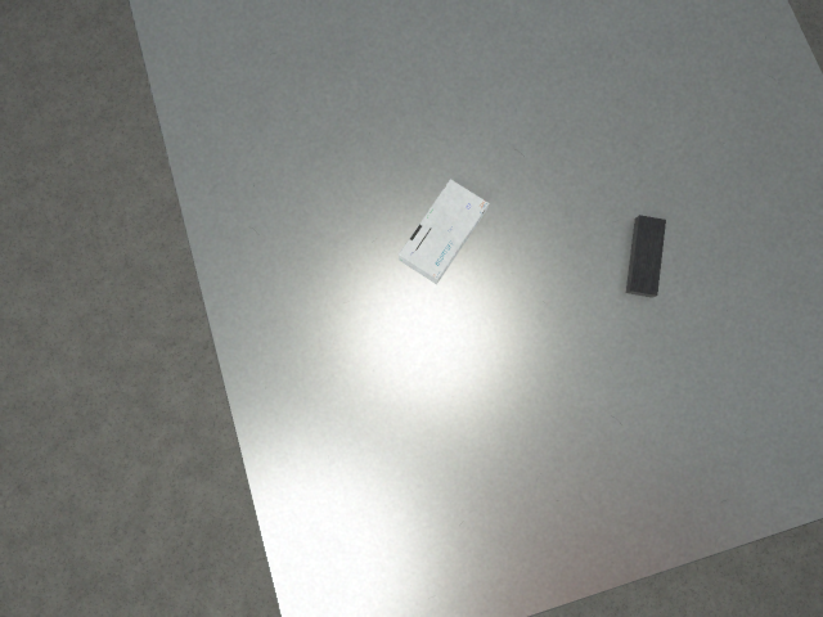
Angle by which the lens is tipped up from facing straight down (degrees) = 10
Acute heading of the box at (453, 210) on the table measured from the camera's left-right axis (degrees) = 56
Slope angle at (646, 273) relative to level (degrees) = 0
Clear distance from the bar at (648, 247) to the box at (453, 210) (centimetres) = 15.4
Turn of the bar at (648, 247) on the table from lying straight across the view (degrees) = 79
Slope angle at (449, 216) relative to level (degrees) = 0
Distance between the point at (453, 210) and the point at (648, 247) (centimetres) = 20.3
